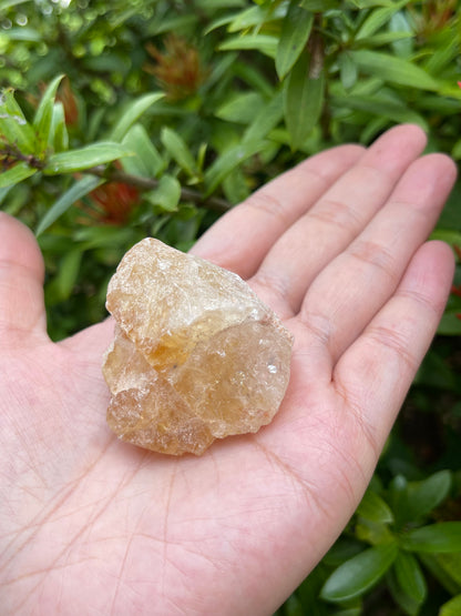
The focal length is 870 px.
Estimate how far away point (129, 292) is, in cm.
35.4
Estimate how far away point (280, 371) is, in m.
0.350
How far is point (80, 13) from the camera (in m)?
0.503
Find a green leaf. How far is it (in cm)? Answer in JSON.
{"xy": [303, 100], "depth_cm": 40.3}
